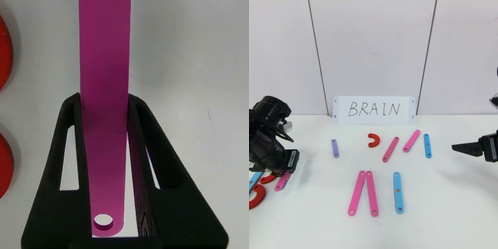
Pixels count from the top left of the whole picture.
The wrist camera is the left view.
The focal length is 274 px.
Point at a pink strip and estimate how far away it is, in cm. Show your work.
Position in the image: (103, 49)
Edge pixels: (81, 100), (128, 100)
Size in pixels = 128 - 81 = 47 px
Actual size: about 2.0 cm
Depth = focal length * actual size / size in pixels = 274 * 2.0 / 47 = 11.7 cm
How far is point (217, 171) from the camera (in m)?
0.19
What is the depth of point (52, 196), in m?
0.08
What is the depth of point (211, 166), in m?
0.19
